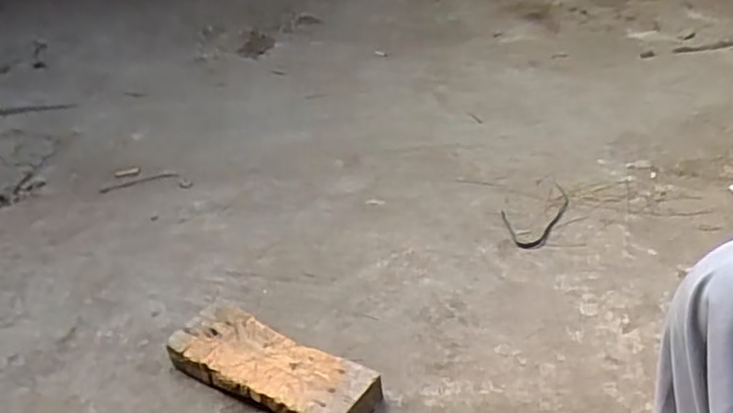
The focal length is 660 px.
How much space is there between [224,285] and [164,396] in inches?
8.52

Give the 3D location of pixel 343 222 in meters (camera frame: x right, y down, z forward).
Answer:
(-0.038, 0.029, 1.176)

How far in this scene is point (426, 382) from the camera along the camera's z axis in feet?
2.88

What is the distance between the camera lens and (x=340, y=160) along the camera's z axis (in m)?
1.34

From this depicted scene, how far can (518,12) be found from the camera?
198.7cm

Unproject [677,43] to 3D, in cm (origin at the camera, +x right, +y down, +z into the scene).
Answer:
(85.5, -44.7, 178.2)

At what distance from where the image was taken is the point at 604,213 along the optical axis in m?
1.16

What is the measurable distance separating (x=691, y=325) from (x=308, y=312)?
0.69 m

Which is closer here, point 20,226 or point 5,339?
point 5,339

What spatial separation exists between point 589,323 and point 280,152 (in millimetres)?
711

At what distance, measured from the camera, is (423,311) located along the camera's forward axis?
99.3 centimetres

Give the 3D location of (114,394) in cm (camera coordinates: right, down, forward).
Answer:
(-33.6, 25.5, 91.0)

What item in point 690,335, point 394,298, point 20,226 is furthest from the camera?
point 20,226

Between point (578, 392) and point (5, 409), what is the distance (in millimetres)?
759

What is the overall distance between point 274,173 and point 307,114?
0.26 meters

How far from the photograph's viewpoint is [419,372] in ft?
2.93

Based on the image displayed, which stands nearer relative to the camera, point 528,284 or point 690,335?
point 690,335

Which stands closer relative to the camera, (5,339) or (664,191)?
(5,339)

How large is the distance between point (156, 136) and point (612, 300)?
3.266 ft

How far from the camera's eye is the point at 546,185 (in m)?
1.24

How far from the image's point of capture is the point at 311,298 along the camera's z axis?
3.403 feet

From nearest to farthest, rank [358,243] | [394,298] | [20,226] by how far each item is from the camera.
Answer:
[394,298], [358,243], [20,226]

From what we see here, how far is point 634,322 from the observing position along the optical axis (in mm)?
943
